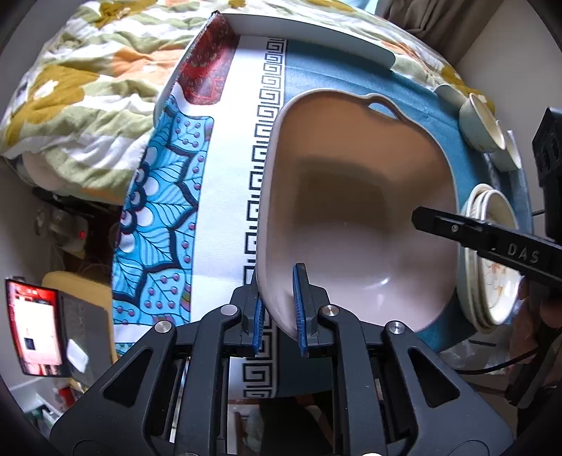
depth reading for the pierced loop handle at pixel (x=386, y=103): 12 centimeters.
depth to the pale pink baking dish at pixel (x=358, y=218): 17 centimeters.
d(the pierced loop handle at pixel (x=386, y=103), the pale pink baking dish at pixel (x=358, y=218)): 9 centimeters.
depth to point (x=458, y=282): 16 centimeters.
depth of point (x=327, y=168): 17 centimeters.
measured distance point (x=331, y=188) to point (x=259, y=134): 8 centimeters.
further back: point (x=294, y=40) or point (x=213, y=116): Point (x=294, y=40).
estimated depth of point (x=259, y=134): 18 centimeters.
